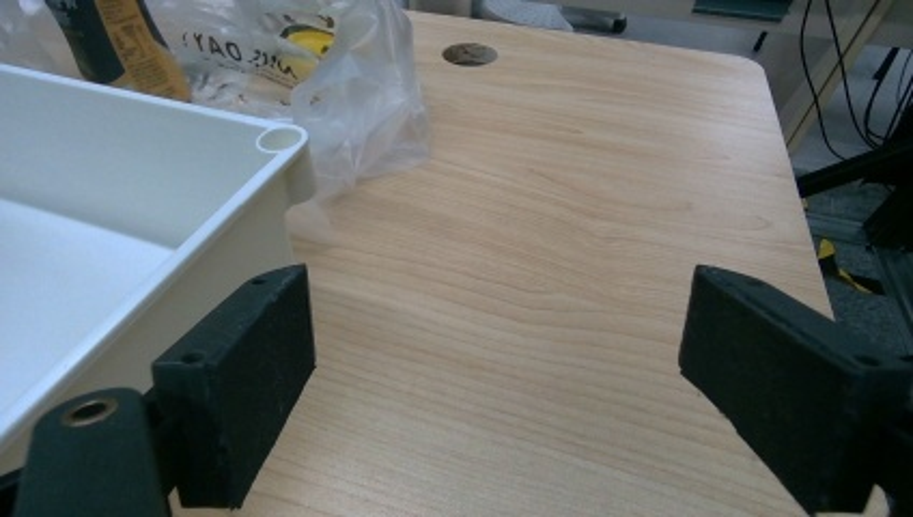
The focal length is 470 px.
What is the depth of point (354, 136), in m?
0.268
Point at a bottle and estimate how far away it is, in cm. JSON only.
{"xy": [125, 59], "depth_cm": 30.5}
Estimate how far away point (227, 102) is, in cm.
33.7
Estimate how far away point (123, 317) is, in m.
0.116
